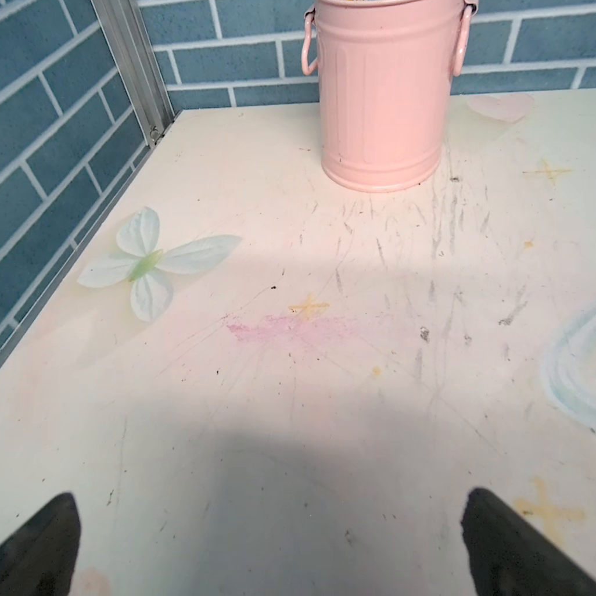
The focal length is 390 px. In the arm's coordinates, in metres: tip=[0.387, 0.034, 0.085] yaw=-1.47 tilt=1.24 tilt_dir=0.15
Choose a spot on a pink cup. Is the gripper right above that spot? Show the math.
Pink cup: at (390, 58)
Going straight down, the gripper lands at: (298, 564)
Offset right in the picture ≈ 0.071 m
Offset up in the picture ≈ 0.211 m
Picture right, in the arm's axes = (cos(yaw), sin(yaw)) = (cos(-1.47), sin(-1.47)) = (0.101, -0.995)
Picture up, in the arm's axes = (-sin(yaw), cos(yaw)) = (0.995, 0.101)
Move = offset right · picture right + offset up · picture up = 0.071 · (0.101, -0.995) + 0.211 · (0.995, 0.101) = (0.217, -0.049) m
Goal = tip + move = (0.387, 0.034) + (0.217, -0.049) = (0.604, -0.015) m
Distance to move = √(0.217² + (-0.049)²) = 0.222 m
Lined up (within 0.02 m)? 0.222 ≥ 0.02, so no
